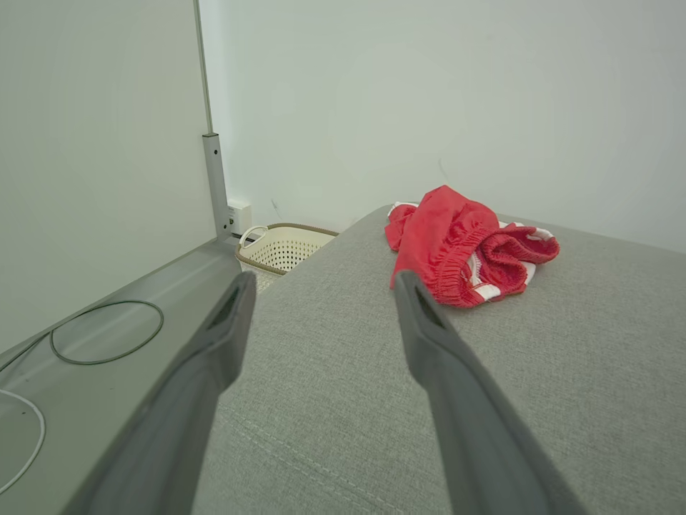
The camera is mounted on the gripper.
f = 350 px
Determine the distance from the garment at (468, 247) to point (8, 467). (Unit: mm) Answer in a sentence.
Answer:
Point (8, 467) lies at a distance from the garment at (468, 247) of about 728 millimetres.
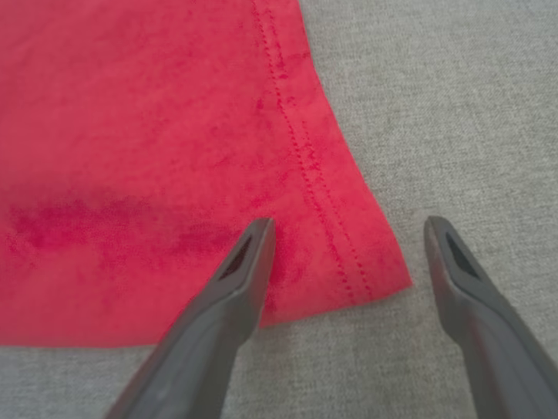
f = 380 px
Determine the distance from the jersey at (62, 127) to point (215, 264). (Unit: mm) Answer in a sentence.
Answer:
Point (215, 264) lies at a distance from the jersey at (62, 127) of about 66 millimetres.
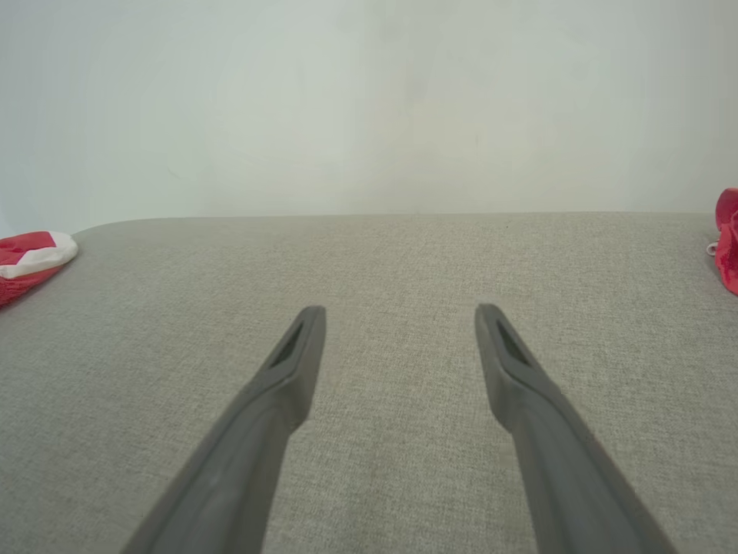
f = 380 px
Determine the distance from point (500, 91) to the plain pale wall at (414, 99). (Unit: mm) Answer in a sentence.
Answer:
The plain pale wall at (414, 99) lies at a distance from point (500, 91) of about 104 millimetres.
